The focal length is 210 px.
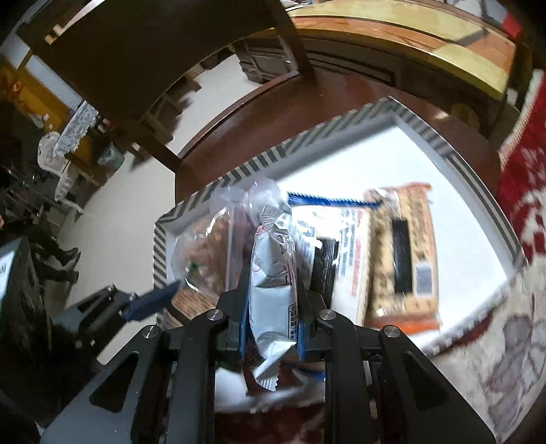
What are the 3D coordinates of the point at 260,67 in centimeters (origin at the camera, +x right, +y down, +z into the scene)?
(-6.8, -89.0, 99.4)

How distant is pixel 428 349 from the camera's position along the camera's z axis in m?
0.097

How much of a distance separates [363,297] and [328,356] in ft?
0.204

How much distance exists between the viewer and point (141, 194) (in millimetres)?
1185

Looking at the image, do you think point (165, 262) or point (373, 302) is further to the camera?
point (165, 262)

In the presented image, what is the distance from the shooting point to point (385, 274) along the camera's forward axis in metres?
0.135

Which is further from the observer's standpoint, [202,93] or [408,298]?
[202,93]

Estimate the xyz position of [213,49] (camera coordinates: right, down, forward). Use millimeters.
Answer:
(-96, -283, 256)

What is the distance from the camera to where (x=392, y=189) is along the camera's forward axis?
15.9cm

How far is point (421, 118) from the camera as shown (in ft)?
0.650

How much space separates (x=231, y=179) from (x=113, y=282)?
1.259 metres

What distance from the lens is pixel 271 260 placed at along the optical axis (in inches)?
3.02

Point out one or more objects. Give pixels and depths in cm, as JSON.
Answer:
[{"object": "silver bar", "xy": [273, 286], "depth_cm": 7.5}, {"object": "orange pack", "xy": [403, 254], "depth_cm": 13.5}]

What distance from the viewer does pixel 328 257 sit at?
0.122 m

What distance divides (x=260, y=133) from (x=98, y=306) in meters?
0.297

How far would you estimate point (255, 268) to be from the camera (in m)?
0.078

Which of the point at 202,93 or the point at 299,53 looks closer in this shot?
the point at 299,53

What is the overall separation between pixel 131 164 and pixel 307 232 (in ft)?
6.193
